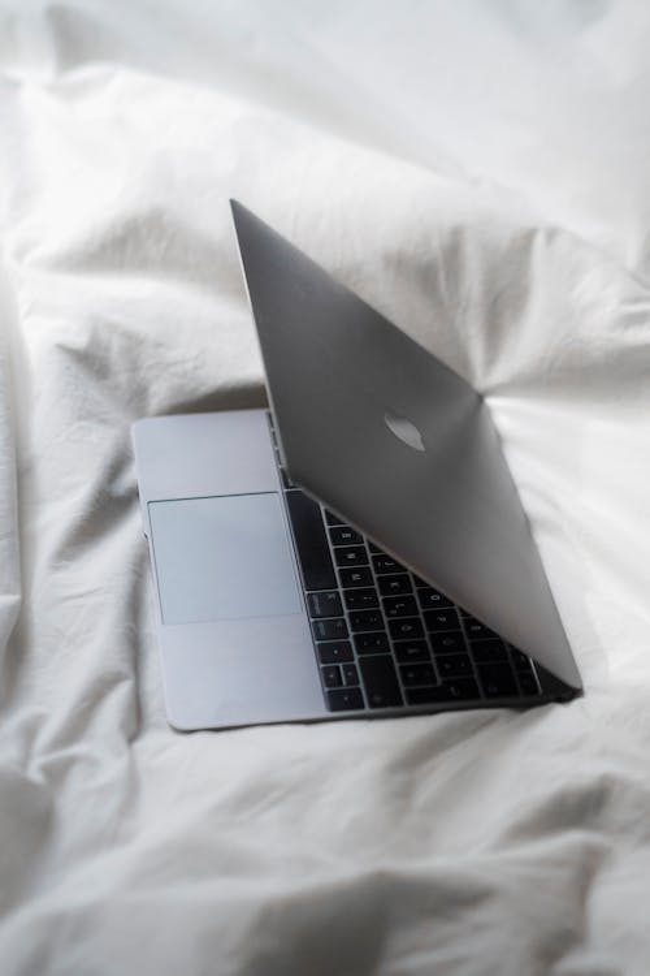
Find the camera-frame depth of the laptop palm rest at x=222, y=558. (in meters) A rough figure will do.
0.98 meters.
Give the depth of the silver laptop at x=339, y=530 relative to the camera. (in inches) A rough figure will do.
40 inches.
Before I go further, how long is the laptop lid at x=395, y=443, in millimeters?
287 millimeters.
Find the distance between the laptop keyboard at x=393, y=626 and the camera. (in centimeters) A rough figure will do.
96 centimeters.
